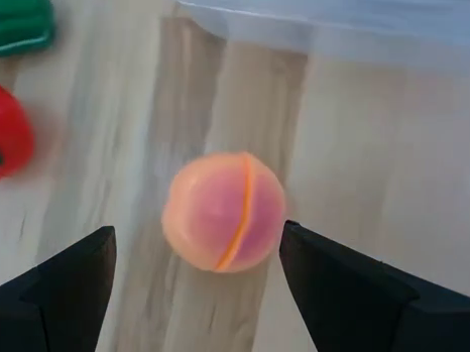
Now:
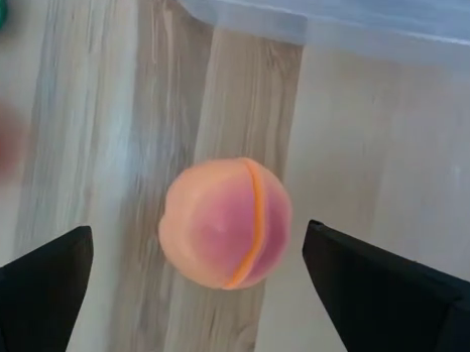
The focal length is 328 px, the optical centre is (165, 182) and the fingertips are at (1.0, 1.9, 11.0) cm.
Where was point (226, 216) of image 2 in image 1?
[219, 202]
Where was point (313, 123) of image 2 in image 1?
[317, 128]
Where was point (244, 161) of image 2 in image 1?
[243, 155]
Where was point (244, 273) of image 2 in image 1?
[232, 255]
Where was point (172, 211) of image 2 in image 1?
[174, 197]
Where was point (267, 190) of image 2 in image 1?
[257, 179]
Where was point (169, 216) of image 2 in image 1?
[171, 203]
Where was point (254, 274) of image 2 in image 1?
[242, 258]
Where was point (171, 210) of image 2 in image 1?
[173, 197]
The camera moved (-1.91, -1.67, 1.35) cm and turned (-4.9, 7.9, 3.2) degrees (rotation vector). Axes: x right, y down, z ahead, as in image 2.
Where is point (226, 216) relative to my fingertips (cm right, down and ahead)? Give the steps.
Match in image 1: (219, 202)
Lens distortion: small
Without the rotation = (219, 202) rotated by (4.9, -7.9, -3.2) degrees = (173, 172)
Parallax in x = 173 - 226 = -53 px
Pixels from centre = 173 - 165 = 8 px
Depth = (focal length × move right - pixels from centre × move ahead) / parallax = (328 × (-1.91) - 8 × 1.35) / (-53) = (-626.48 - 10.8) / (-53) = -637.28 / (-53) = 12.0 cm
Right of the camera = (x - centre x) × depth / focal length = (226 - 165) × 12.0 / 328 = 2.2 cm
Down from the camera = (y - centre y) × depth / focal length = (216 - 182) × 12.0 / 328 = 1.2 cm
Offset = (right, down, depth) - fingertips = (2.2, 1.2, 12.0) - (1.0, 1.9, 11.0) = (1.2, -0.7, 1.0) cm
Would closing now pinch that exact spot? maybe
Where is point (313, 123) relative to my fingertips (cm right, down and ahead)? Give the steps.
Match in image 1: (317, 128)
Lens distortion: small
Without the rotation = (317, 128) rotated by (4.9, -7.9, -3.2) degrees = (263, 95)
Parallax in x = 263 - 313 = -50 px
Pixels from centre = 263 - 165 = 98 px
Depth = (focal length × move right - pixels from centre × move ahead) / parallax = (328 × (-1.91) - 98 × 1.35) / (-50) = (-626.48 - 132.3) / (-50) = -758.78 / (-50) = 15.2 cm
Right of the camera = (x - centre x) × depth / focal length = (313 - 165) × 15.2 / 328 = 6.9 cm
Down from the camera = (y - centre y) × depth / focal length = (123 - 182) × 15.2 / 328 = -2.7 cm
Offset = (right, down, depth) - fingertips = (6.9, -2.7, 15.2) - (1.0, 1.9, 11.0) = (5.9, -4.6, 4.2) cm
Would closing now pinch that exact spot? no
